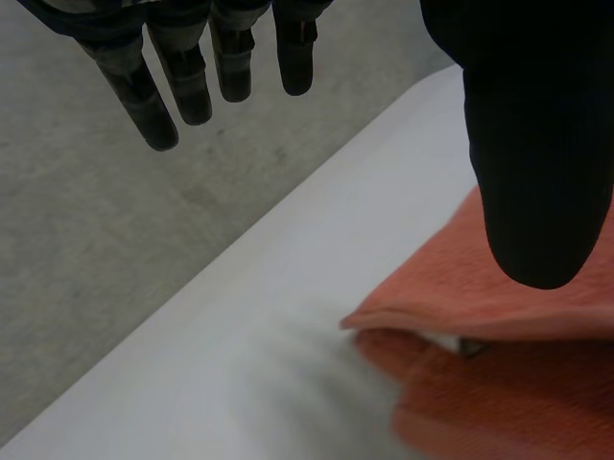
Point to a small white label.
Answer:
[457, 343]

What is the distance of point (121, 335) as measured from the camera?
0.591 metres

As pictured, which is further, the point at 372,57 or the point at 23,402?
the point at 372,57

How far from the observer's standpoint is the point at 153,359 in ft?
1.534

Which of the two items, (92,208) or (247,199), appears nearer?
(92,208)

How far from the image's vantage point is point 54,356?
1.796 feet

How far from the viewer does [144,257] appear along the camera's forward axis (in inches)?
24.00

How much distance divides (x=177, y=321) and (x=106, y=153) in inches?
11.16

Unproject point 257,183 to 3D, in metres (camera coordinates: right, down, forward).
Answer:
(-0.095, -0.094, 0.712)

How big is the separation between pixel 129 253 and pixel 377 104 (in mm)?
612

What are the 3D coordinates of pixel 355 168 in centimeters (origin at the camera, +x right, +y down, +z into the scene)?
(8.0, -11.0, 63.8)

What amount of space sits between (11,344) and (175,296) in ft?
0.736

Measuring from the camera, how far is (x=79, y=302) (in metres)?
0.563

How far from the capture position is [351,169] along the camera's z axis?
64.3cm

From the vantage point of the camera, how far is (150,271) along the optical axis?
61.5 cm

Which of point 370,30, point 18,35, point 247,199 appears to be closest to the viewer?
point 18,35

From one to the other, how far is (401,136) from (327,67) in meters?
0.267

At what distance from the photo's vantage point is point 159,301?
2.036ft
